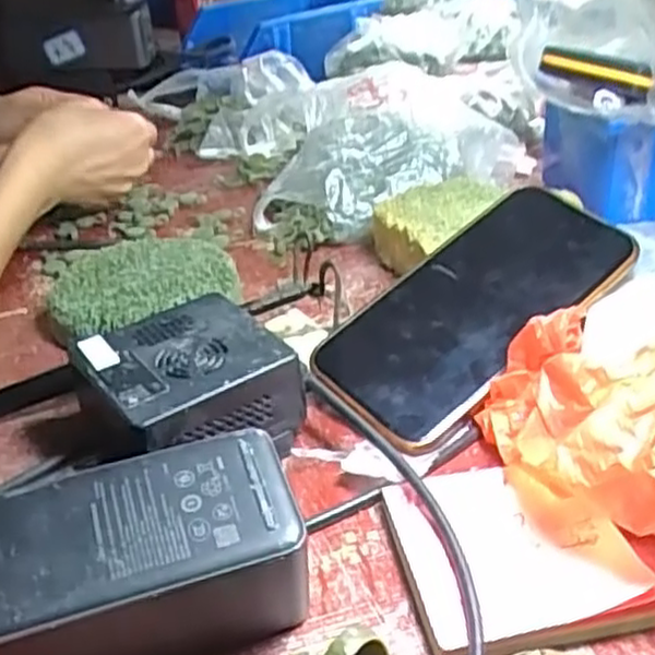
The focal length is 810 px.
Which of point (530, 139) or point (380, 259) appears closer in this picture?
point (380, 259)

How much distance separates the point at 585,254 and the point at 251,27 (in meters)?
0.53

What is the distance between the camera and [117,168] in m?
0.55

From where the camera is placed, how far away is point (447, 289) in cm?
40.2

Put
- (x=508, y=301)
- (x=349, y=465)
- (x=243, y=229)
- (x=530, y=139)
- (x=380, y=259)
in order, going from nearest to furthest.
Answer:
(x=349, y=465) → (x=508, y=301) → (x=380, y=259) → (x=243, y=229) → (x=530, y=139)

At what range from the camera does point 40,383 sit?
0.39 m

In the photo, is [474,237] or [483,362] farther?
[474,237]

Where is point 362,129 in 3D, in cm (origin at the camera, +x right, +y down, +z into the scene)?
(2.4, -13.5, 55.4)

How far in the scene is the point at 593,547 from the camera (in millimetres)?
284

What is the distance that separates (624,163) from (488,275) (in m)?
0.15

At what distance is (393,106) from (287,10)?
0.33m

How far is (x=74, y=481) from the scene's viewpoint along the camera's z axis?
0.27 metres

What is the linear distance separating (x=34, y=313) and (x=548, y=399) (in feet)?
1.02

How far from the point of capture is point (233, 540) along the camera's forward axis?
0.25 m

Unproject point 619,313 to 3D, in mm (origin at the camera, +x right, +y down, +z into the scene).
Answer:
(143, -7, 396)

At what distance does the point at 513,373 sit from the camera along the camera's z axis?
1.163 feet

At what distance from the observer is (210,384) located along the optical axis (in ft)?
1.05

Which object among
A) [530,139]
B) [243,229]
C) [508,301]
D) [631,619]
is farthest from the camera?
[530,139]

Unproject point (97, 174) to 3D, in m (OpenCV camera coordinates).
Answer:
(-0.152, -0.102, 0.537)

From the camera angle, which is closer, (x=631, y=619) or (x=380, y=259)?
(x=631, y=619)

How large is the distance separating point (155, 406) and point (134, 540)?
73 mm

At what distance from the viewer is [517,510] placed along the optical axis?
304 mm

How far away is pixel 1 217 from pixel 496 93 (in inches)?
17.09
